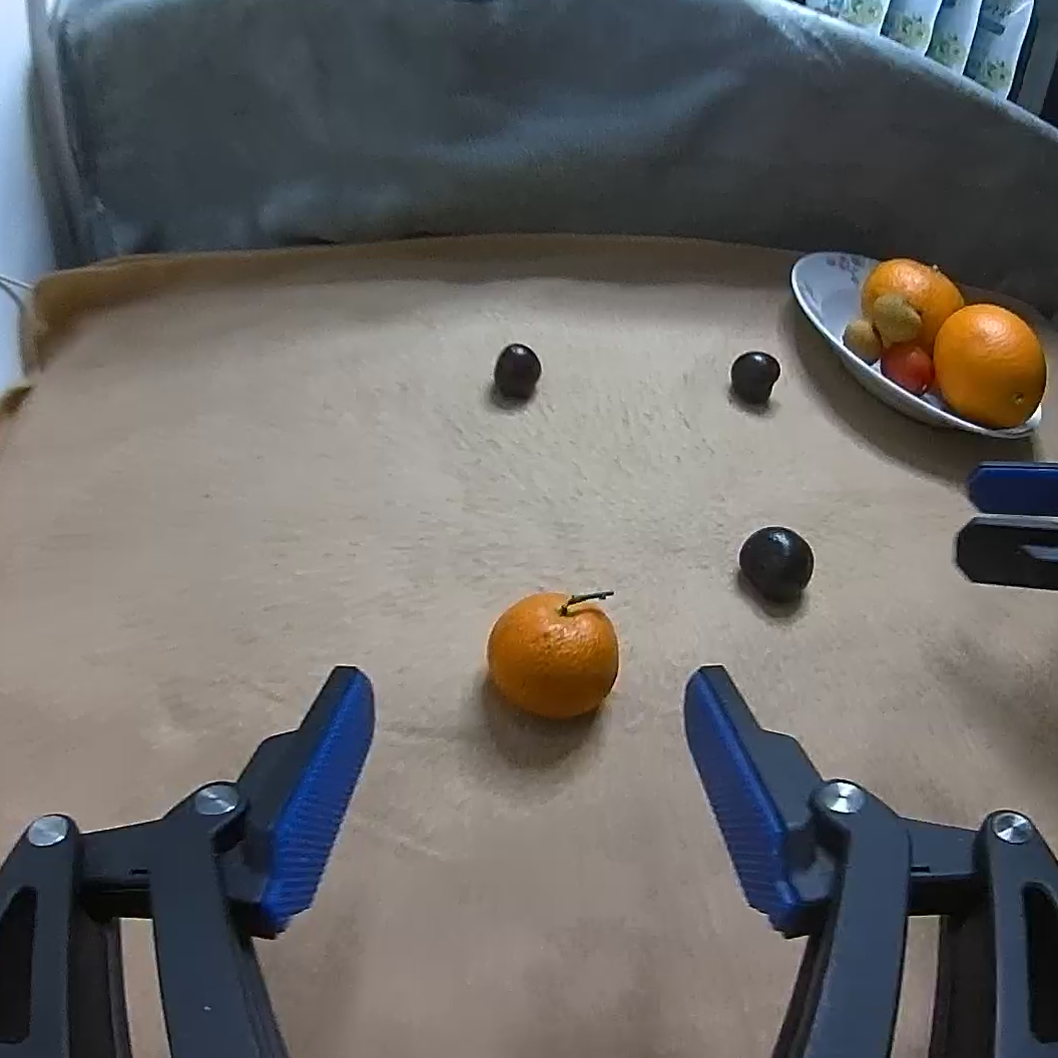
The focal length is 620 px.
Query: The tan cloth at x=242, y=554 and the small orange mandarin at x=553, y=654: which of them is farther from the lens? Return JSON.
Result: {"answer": "tan cloth"}
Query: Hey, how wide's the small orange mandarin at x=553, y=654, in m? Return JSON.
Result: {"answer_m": 0.036}
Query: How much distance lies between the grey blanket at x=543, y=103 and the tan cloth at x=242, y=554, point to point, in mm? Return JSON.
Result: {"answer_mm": 268}
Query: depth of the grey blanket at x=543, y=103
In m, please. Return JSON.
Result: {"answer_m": 0.274}
